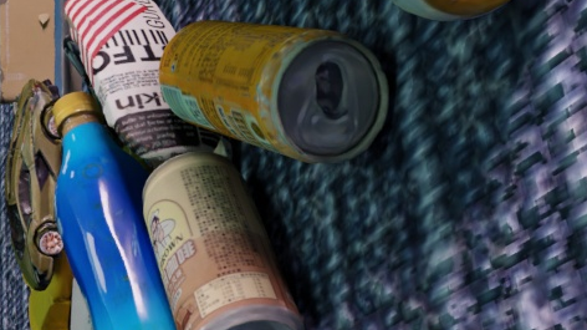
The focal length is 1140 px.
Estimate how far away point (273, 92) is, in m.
0.518
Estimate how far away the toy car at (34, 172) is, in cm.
85.3
